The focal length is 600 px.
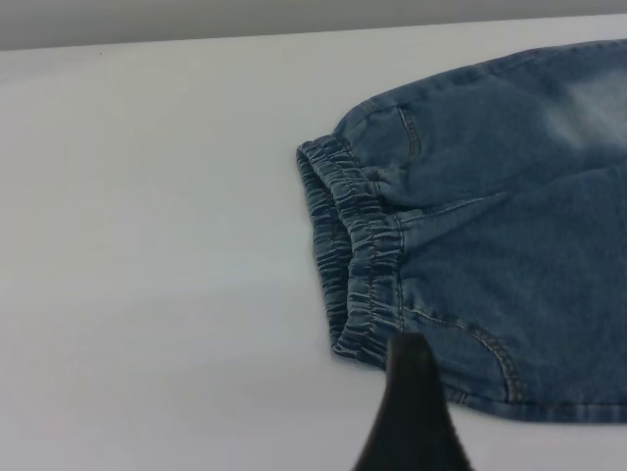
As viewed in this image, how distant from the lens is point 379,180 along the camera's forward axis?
538mm

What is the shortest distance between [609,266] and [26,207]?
49.7 centimetres

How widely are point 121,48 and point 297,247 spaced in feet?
1.11

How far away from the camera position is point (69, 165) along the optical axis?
1.857 feet

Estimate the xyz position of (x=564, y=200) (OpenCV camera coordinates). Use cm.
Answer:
(21.2, -3.6, 52.4)

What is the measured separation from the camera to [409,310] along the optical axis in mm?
463

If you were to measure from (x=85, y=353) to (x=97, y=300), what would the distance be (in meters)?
0.05

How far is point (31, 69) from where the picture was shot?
0.65 m

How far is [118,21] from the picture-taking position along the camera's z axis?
729mm

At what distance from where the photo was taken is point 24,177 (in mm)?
558

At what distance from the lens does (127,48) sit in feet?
2.21

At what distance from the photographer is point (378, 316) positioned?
457 millimetres

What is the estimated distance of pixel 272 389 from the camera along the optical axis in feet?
1.42

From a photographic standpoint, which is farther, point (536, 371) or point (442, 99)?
point (442, 99)

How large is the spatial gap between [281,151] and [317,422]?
267 millimetres

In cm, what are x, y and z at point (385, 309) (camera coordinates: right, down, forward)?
(5.0, 5.2, 46.1)

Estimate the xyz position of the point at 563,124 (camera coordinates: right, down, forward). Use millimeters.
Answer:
(235, -114, 585)

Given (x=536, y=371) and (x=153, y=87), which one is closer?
(x=536, y=371)

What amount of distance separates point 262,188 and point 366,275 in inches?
5.40

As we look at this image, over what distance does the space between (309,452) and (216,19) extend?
545mm
